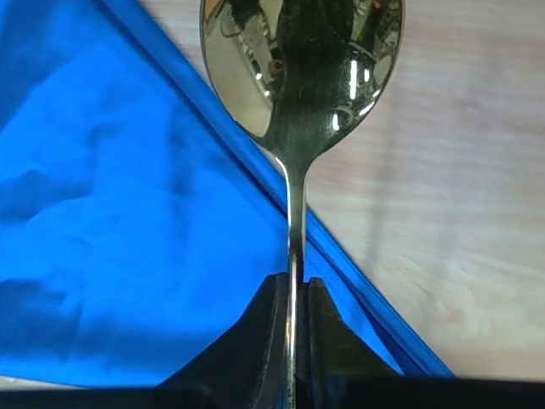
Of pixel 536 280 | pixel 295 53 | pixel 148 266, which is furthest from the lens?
pixel 148 266

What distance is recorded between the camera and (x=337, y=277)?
0.23m

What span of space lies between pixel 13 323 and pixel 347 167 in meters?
0.17

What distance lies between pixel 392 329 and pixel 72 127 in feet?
0.53

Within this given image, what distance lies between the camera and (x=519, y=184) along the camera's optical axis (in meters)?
0.21

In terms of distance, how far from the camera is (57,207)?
24.2 centimetres

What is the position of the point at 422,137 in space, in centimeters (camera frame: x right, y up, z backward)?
(5.9, 2.6, -21.2)

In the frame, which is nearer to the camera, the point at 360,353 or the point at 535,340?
the point at 360,353

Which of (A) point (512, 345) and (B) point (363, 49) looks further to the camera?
(A) point (512, 345)

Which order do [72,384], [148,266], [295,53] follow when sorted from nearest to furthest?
[295,53]
[148,266]
[72,384]

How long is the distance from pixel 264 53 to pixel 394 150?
0.12 metres

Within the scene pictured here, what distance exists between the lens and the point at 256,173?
22.5 cm

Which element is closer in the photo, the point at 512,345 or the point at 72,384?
the point at 512,345

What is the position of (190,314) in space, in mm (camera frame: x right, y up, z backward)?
(-37, -50, -248)

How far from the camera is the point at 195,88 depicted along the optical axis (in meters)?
0.22

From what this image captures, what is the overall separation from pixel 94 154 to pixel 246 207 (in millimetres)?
67

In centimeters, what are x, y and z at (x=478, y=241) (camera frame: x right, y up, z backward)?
(8.4, -1.5, -22.1)

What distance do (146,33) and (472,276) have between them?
0.16 metres

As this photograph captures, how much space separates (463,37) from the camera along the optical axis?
0.657ft

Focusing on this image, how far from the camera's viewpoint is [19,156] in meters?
0.24

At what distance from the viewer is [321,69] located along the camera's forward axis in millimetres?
112

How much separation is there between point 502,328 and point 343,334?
0.529 ft

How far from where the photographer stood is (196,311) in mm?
247
